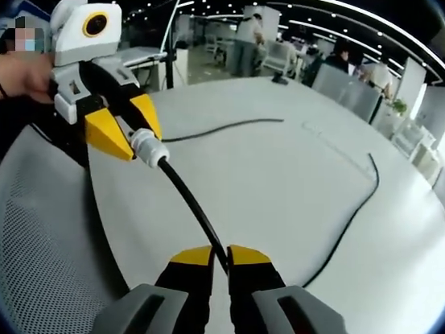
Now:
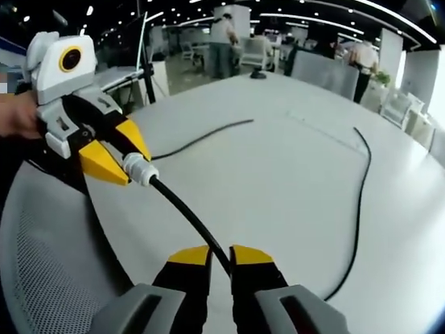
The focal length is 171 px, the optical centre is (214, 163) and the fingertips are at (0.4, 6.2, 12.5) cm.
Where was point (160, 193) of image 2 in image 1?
[167, 177]
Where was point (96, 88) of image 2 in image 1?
[116, 60]
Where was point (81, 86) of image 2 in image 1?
[102, 55]
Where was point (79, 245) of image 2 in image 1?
[70, 221]
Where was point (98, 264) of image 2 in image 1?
[87, 244]
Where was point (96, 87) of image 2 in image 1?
[117, 58]
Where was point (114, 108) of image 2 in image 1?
[132, 81]
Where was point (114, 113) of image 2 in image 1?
[131, 86]
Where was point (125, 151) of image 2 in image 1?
[135, 127]
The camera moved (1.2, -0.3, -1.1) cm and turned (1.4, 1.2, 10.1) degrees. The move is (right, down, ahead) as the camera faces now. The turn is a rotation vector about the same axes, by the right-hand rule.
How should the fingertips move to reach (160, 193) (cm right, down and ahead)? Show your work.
In image 1: (167, 177)
Lens distortion: too large to triangulate
Depth ≈ 12.0 cm
Right of the camera = (x - centre x) × depth / focal length = (160 - 214) × 12.0 / 171 = -3.8 cm
Down from the camera = (y - centre y) × depth / focal length = (193 - 163) × 12.0 / 171 = 2.1 cm
Offset = (right, down, depth) - fingertips = (-3.8, 2.1, 12.0) - (0.4, 6.2, 12.5) = (-4.2, -4.1, -0.5) cm
If I closed now, would that point be between the fingertips? no
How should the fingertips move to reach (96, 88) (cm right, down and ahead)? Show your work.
In image 1: (116, 60)
Lens distortion: too large to triangulate
Depth ≈ 16.0 cm
Right of the camera ≈ -14.8 cm
Down from the camera ≈ -9.4 cm
Offset = (right, down, depth) - fingertips = (-14.8, -9.4, 16.0) - (0.4, 6.2, 12.5) = (-15.2, -15.6, 3.5) cm
If I closed now, would that point be between the fingertips? no
